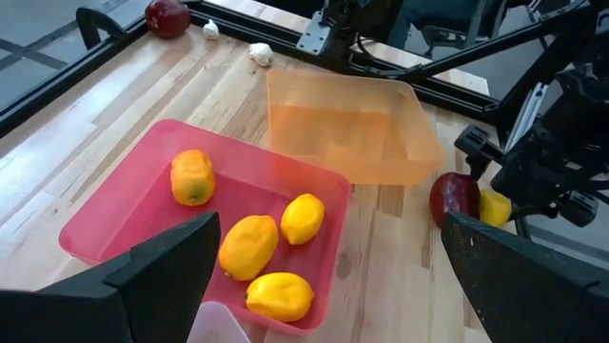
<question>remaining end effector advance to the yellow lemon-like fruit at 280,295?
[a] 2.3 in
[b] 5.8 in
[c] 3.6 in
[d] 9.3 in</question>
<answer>b</answer>
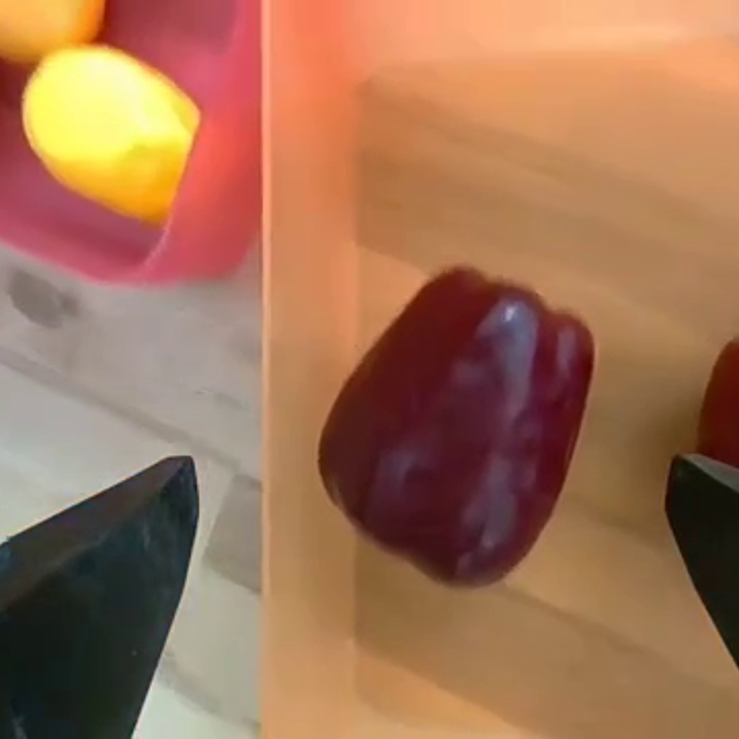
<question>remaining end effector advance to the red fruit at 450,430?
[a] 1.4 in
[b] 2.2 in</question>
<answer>b</answer>
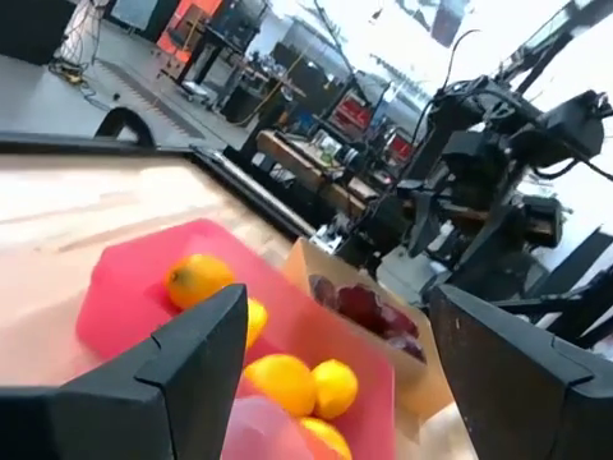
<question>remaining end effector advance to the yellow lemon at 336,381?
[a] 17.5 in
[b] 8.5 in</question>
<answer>b</answer>
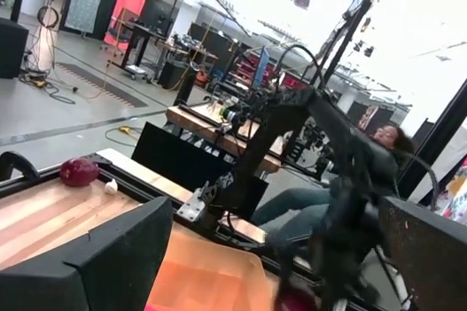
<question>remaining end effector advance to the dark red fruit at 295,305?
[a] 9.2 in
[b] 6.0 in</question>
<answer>a</answer>
